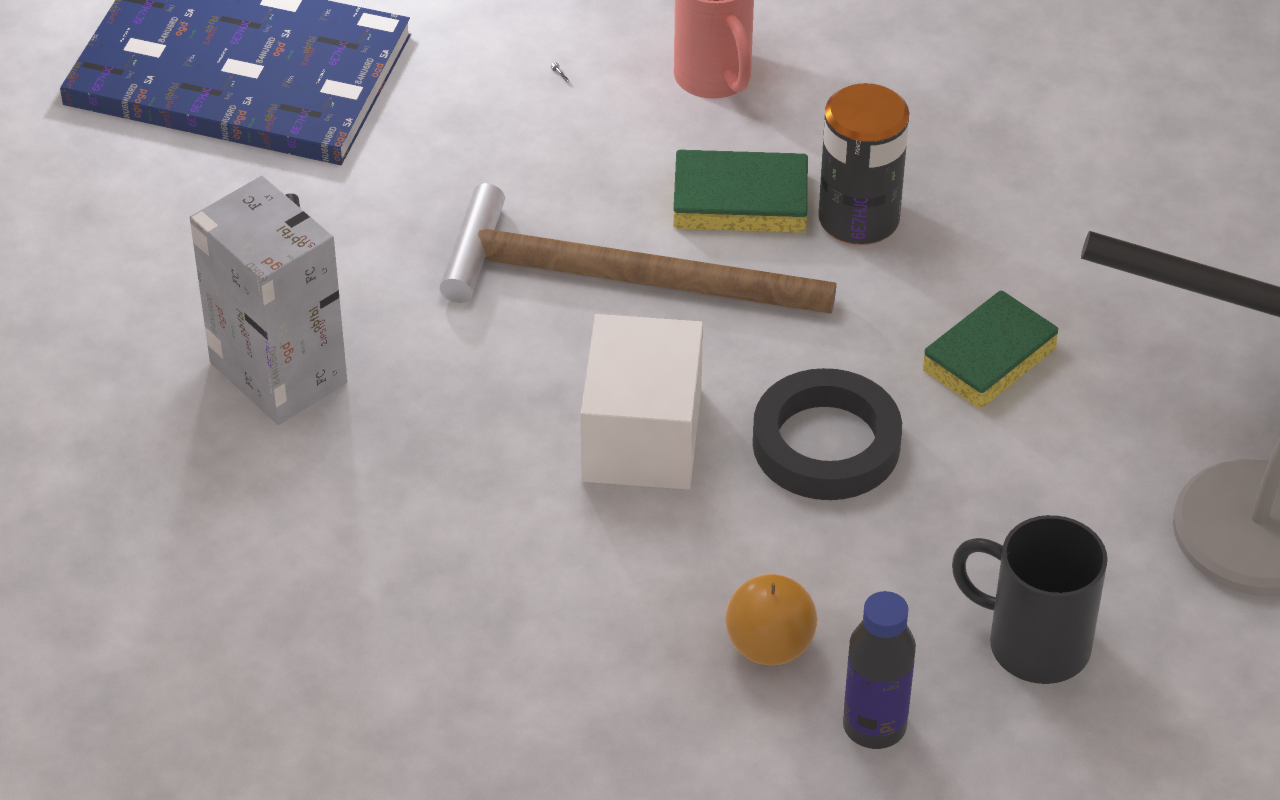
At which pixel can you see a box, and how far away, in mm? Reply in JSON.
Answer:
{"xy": [270, 299], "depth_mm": 2339}

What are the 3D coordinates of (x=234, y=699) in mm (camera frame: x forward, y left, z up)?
(2262, 287, -212)

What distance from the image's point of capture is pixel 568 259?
2528mm

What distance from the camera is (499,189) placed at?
257.8 centimetres

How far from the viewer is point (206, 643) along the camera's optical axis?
2.295m

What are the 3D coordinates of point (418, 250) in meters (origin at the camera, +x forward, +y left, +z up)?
(2.564, 0.178, 0.120)

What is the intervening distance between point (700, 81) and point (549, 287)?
0.256m

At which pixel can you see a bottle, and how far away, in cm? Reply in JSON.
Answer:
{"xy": [879, 673], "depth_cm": 217.1}

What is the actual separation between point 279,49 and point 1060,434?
29.53 inches

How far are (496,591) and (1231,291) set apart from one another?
0.588 m

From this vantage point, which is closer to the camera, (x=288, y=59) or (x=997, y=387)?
(x=997, y=387)

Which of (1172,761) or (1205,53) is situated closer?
(1172,761)

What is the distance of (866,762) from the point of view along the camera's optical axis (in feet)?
7.307

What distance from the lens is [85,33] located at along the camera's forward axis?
8.983 ft

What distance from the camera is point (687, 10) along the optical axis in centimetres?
262.6

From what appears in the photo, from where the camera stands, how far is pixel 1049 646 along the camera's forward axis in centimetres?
224.2

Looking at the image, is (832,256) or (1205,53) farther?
(1205,53)

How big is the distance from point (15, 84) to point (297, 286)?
475 millimetres

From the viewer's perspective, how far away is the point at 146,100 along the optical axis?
8.703 feet
